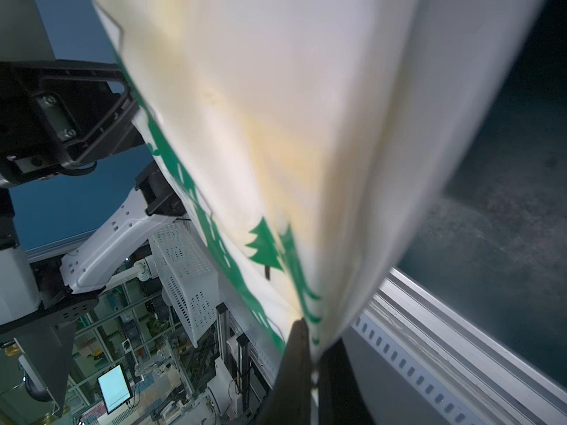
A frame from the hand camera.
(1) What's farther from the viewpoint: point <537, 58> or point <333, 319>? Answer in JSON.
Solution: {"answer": "point <537, 58>"}
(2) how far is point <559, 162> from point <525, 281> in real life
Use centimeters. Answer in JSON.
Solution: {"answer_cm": 8.6}
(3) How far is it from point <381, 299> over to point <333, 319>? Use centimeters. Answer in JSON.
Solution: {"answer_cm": 23.3}
